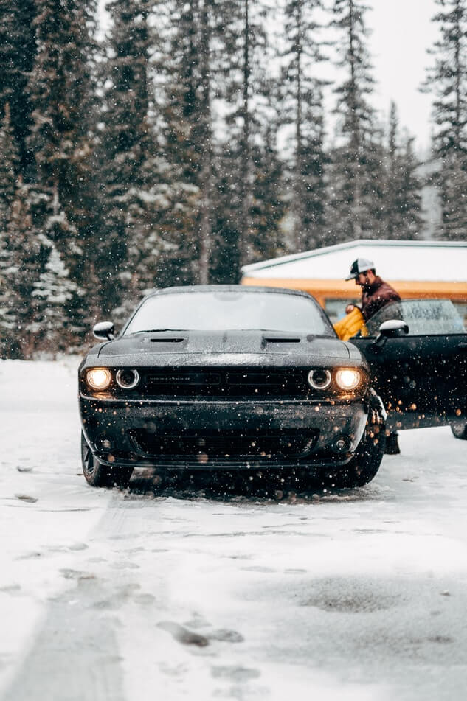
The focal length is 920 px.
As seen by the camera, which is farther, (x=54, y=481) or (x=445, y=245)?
(x=445, y=245)

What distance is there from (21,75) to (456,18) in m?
23.5

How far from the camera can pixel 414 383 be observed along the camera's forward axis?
7520 millimetres

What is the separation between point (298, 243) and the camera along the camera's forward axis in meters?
52.2

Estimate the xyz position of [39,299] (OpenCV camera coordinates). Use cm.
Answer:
(-789, -207, 3728)

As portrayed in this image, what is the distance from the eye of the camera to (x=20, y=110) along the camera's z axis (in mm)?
44031

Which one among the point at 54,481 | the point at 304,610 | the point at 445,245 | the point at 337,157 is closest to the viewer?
the point at 304,610

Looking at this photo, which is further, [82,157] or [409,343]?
[82,157]

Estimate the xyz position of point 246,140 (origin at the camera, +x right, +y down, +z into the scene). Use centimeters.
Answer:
(71, -1126, 4909)

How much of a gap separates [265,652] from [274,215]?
50299 millimetres

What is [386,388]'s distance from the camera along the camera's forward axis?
7.45 meters

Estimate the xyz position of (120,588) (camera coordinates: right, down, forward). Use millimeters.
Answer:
(-461, 973, 3740)

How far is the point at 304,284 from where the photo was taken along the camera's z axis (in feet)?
75.7

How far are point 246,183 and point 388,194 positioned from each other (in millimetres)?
17895

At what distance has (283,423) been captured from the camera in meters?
5.57

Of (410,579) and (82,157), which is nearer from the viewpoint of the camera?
(410,579)

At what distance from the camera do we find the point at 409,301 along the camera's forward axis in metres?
8.85

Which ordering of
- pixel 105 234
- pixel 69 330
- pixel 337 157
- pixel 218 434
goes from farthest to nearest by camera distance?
pixel 337 157 > pixel 105 234 > pixel 69 330 > pixel 218 434

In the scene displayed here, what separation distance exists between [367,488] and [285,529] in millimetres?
1619

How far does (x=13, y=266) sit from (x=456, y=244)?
1848cm

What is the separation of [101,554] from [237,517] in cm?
119

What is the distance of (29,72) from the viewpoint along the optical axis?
1633 inches

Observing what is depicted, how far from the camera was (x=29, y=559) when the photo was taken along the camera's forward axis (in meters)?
4.21
